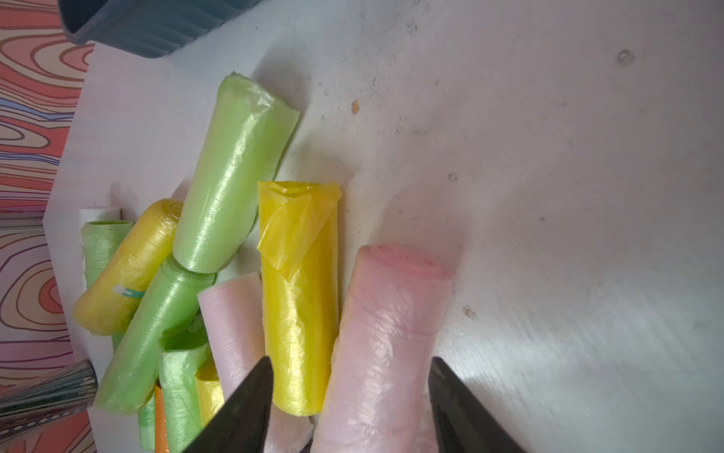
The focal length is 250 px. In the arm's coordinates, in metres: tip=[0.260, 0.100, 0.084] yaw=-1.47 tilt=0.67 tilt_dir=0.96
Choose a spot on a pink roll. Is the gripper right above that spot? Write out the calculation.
Pink roll: pixel (387, 344)
Going straight down, the gripper lands at: (386, 335)
Offset right in the picture ≈ 0.000 m
Offset up in the picture ≈ -0.005 m
Picture right, in the arm's axes = (cos(yaw), sin(yaw)) = (cos(-1.47), sin(-1.47)) = (0.101, -0.995)
Picture up, in the arm's axes = (-sin(yaw), cos(yaw)) = (0.995, 0.101)
Move = offset right × picture right + offset up × picture up = 0.000 × (0.101, -0.995) + (-0.005) × (0.995, 0.101) = (-0.005, -0.001) m
Target = tip + move = (0.260, 0.100) + (-0.005, -0.001) = (0.255, 0.099) m
Distance to move = √((-0.005)² + (-0.001)²) = 0.005 m
Lined up (within 0.02 m)? 0.005 < 0.02, so yes
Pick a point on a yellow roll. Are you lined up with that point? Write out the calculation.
Yellow roll: pixel (300, 299)
Going straight down, the gripper lands at: (386, 335)
Offset right in the picture ≈ -0.058 m
Offset up in the picture ≈ 0.005 m
Picture right, in the arm's axes = (cos(yaw), sin(yaw)) = (cos(-1.47), sin(-1.47)) = (0.101, -0.995)
Picture up, in the arm's axes = (-sin(yaw), cos(yaw)) = (0.995, 0.101)
Move = offset right × picture right + offset up × picture up = -0.058 × (0.101, -0.995) + 0.005 × (0.995, 0.101) = (-0.001, 0.058) m
Target = tip + move = (0.260, 0.100) + (-0.001, 0.058) = (0.259, 0.158) m
Distance to move = √((-0.001)² + 0.058²) = 0.058 m
Lined up (within 0.02 m)? 0.058 ≥ 0.02, so no
